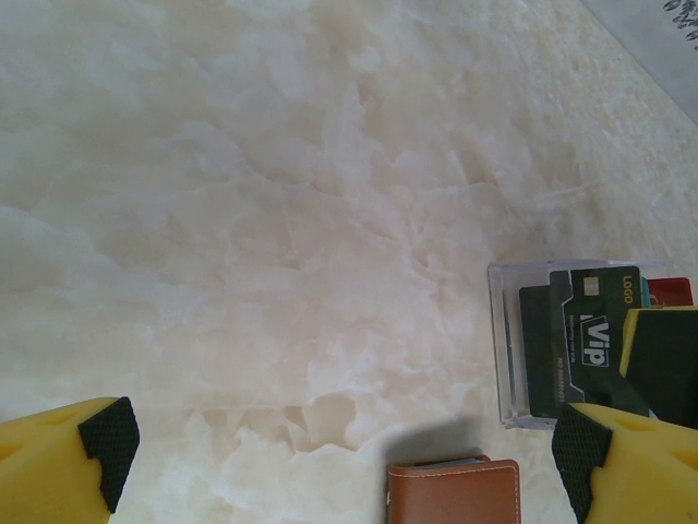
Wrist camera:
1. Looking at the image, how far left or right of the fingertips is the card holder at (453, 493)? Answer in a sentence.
I'd say 5.5 cm to the right.
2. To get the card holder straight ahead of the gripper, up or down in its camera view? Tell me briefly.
In the picture, down.
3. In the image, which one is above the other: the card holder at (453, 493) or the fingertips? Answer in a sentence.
The fingertips appear above the card holder at (453, 493) in the image.
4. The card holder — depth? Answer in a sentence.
It's 21.4 cm away.
